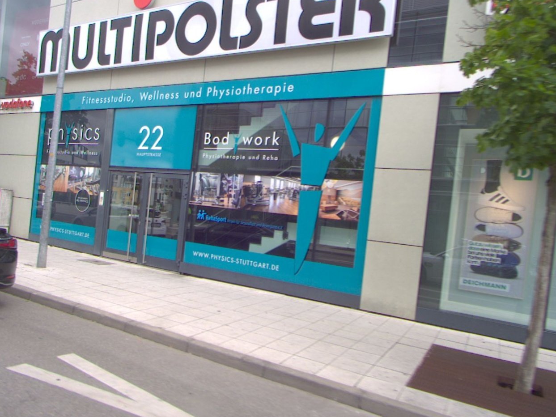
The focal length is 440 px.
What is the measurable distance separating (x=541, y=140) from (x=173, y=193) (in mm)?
10730

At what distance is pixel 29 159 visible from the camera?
12.6 m

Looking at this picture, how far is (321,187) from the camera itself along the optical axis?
27.5 feet

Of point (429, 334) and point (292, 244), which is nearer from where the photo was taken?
point (429, 334)

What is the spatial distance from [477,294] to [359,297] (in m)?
2.19

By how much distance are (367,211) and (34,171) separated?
9796 mm

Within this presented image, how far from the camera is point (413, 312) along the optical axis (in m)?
7.54

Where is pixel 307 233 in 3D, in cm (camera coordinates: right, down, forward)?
(55, 47, 850)

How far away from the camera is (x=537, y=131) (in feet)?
14.5

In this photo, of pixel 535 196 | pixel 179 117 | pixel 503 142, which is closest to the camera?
pixel 503 142

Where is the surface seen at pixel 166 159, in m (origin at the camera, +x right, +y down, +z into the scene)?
(-2.63, -1.10, 10.19)

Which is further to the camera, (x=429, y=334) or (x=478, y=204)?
(x=478, y=204)

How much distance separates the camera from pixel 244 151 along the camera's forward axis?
9.39 meters

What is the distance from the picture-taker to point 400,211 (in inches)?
306

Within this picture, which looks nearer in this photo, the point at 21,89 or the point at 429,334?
the point at 429,334

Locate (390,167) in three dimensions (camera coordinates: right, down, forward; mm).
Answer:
(1928, -677, 7875)

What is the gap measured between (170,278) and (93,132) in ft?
15.9

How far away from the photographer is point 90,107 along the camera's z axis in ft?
37.5

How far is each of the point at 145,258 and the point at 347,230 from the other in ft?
15.7

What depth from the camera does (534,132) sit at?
14.6 feet

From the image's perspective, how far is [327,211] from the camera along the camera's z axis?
8338 millimetres

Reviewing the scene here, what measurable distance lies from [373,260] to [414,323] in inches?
47.5

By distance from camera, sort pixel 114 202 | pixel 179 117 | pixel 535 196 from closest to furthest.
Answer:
pixel 535 196 → pixel 179 117 → pixel 114 202
